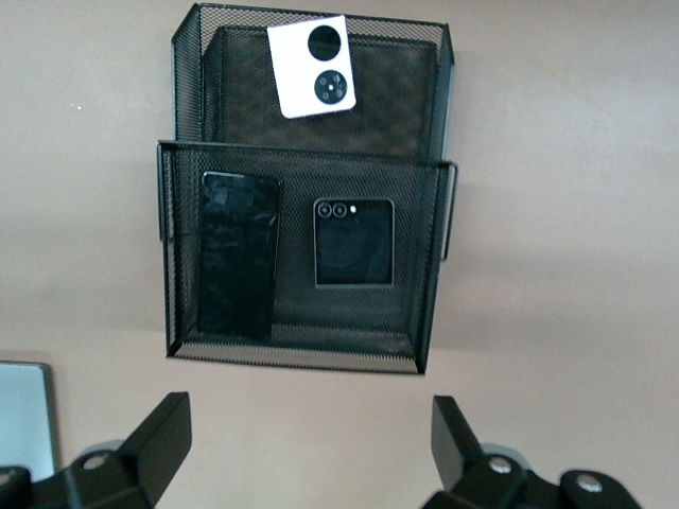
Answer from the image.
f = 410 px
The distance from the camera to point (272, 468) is 0.58 meters.
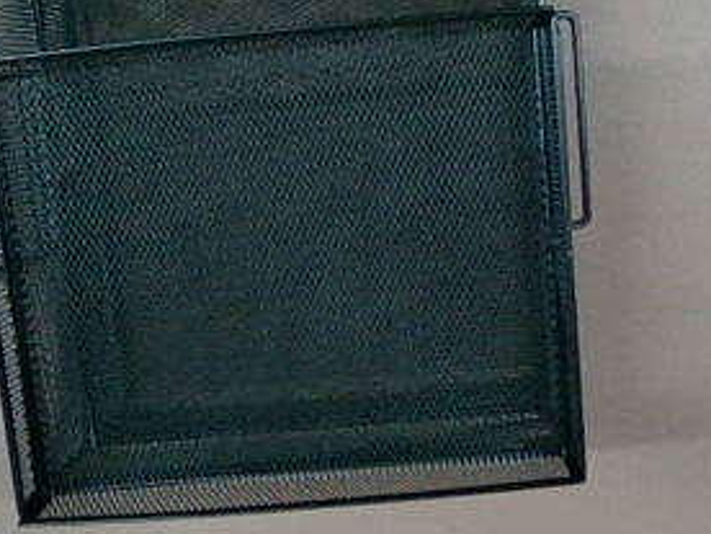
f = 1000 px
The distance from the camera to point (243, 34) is 0.40 meters.
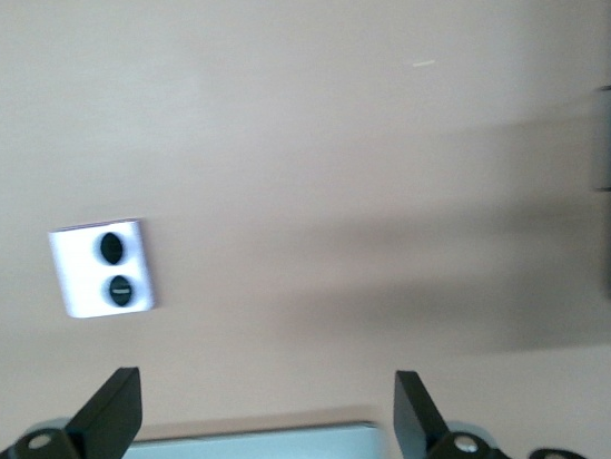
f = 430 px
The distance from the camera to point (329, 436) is 0.42 meters.
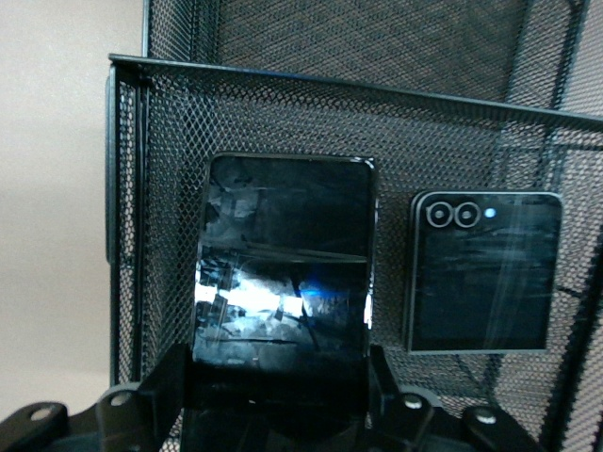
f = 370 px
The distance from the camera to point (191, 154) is 0.20 meters.
